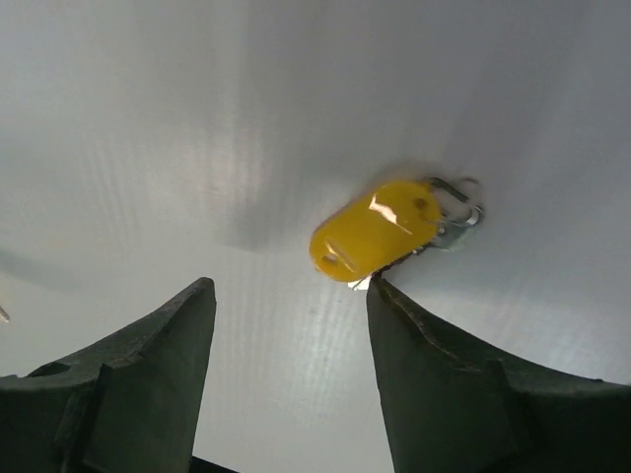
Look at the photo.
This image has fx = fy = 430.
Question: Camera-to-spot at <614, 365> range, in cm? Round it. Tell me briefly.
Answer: It's roughly 14 centimetres from the lens.

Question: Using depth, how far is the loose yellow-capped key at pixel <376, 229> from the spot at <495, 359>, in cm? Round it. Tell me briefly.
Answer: Looks like 6 centimetres.

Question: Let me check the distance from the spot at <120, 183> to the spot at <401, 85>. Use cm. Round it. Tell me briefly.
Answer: I'd say 11 centimetres.

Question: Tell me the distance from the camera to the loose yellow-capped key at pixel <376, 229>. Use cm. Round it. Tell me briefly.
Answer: Estimated at 13 centimetres.

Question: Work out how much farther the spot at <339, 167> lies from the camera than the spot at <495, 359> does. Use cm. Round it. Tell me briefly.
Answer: 5 centimetres, approximately.

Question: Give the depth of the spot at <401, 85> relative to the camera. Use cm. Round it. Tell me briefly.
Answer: Roughly 11 centimetres from the viewpoint.

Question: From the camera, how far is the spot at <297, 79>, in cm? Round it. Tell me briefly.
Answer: The depth is 12 centimetres.

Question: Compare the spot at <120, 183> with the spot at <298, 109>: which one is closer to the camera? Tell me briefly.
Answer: The spot at <298, 109> is closer to the camera.

